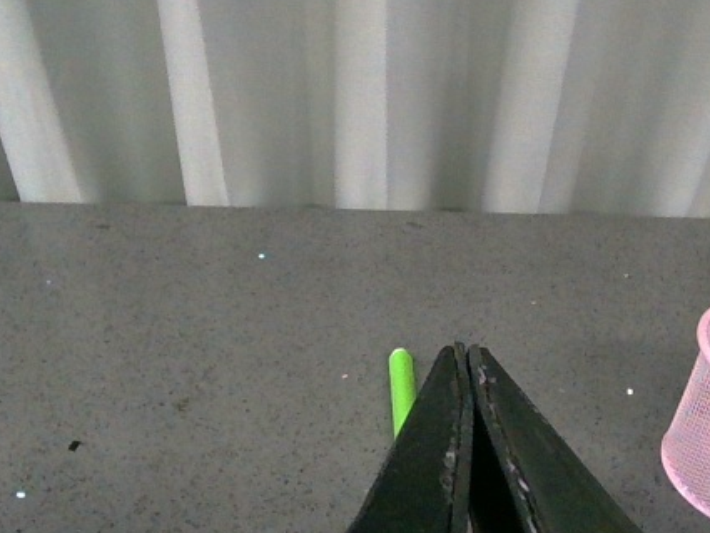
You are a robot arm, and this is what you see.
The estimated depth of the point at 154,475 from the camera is 15.4 inches.
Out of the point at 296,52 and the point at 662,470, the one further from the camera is the point at 296,52.
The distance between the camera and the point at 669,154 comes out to 24.4 inches.
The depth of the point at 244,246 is 23.3 inches.
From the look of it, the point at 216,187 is 25.0 inches from the camera.
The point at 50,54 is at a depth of 22.3 inches.
